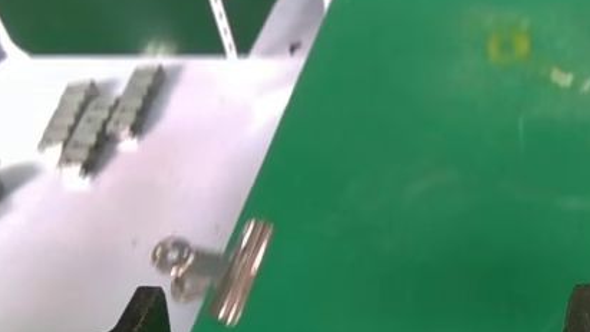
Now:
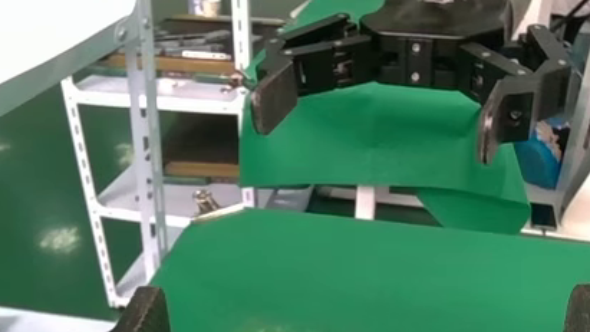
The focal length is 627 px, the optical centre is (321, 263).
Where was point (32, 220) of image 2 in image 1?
[140, 20]
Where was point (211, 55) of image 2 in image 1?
out of view
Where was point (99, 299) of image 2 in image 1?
hidden
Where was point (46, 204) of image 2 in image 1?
[150, 2]
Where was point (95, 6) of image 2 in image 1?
out of view
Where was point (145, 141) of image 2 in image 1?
out of view
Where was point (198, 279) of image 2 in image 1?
out of view
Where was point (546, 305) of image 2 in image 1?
out of view
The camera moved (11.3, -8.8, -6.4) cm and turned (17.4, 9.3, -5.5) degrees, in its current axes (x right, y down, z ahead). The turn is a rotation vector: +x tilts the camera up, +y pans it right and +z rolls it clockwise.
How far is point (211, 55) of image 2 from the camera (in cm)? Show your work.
In image 1: out of view, so can't triangulate
Estimated depth: about 145.9 cm
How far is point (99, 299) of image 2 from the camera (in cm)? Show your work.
In image 1: hidden, so can't triangulate
Estimated depth: about 184.6 cm
